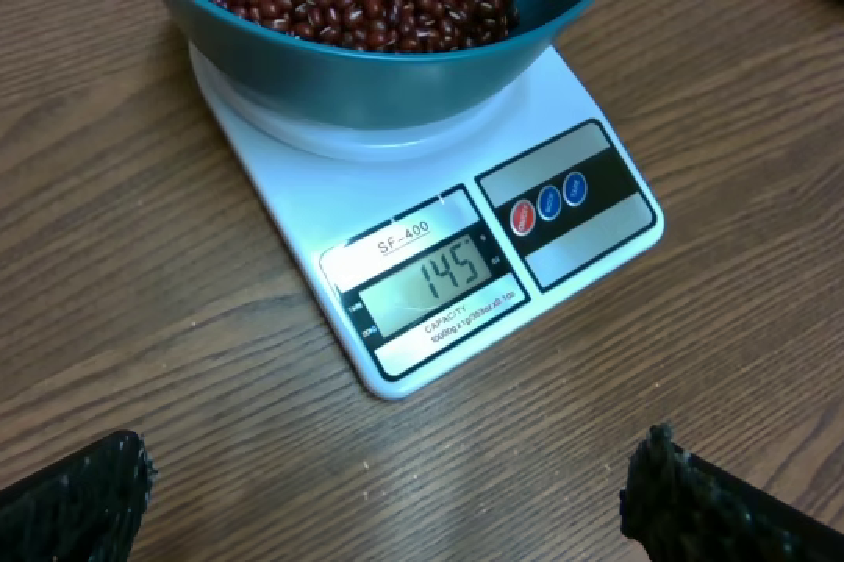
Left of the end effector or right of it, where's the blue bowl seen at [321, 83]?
Left

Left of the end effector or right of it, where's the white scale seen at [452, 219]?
Right

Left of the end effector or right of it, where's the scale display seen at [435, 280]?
Right

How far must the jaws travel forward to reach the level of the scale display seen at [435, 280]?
11.0 cm

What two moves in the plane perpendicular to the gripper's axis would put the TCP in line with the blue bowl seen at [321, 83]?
Left by 2.1 cm, up by 6.0 cm

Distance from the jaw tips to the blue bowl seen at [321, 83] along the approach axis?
8.1 cm

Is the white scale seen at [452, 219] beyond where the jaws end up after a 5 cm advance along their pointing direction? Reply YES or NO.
YES

